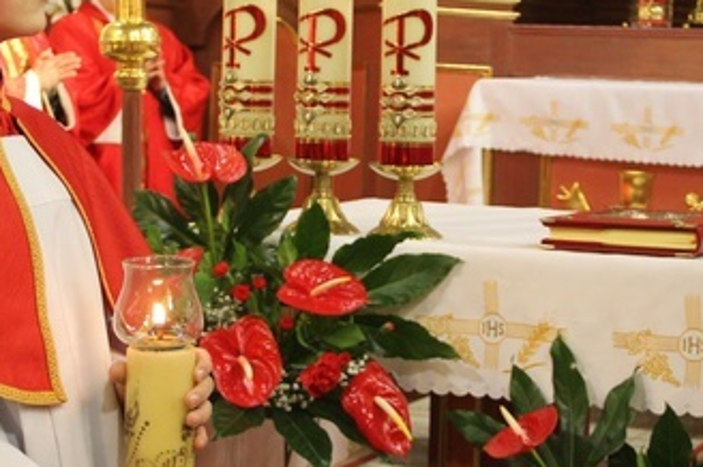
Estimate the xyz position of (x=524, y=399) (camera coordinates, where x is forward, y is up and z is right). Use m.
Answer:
(2.68, -0.27, 0.28)

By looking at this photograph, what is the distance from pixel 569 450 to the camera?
2675 millimetres

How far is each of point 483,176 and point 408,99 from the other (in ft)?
9.69

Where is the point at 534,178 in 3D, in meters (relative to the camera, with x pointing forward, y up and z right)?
(5.84, 0.20, 0.66)

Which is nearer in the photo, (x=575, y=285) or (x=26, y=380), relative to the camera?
(x=26, y=380)

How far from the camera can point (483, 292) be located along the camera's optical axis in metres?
2.81

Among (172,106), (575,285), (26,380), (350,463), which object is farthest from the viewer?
(172,106)

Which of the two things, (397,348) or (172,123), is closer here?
(397,348)

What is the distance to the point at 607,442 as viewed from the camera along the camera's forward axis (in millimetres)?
2623

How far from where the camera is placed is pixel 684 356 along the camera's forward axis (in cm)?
265

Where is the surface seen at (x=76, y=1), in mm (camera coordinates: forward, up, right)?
(6960, 991, -1172)

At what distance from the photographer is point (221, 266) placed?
9.27 feet

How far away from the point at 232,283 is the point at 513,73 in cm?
375

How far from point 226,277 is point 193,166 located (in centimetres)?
21

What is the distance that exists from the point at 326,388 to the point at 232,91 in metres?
0.67

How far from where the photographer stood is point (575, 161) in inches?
225

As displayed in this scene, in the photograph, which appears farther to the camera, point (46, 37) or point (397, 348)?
point (46, 37)

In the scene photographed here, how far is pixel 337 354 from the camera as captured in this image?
8.97 ft

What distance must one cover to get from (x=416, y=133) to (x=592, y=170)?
2842mm

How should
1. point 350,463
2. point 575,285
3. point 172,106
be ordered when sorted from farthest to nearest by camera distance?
point 172,106
point 350,463
point 575,285

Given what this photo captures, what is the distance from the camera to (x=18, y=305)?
1824 mm

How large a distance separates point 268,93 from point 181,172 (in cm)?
36

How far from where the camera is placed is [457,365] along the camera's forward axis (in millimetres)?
2830
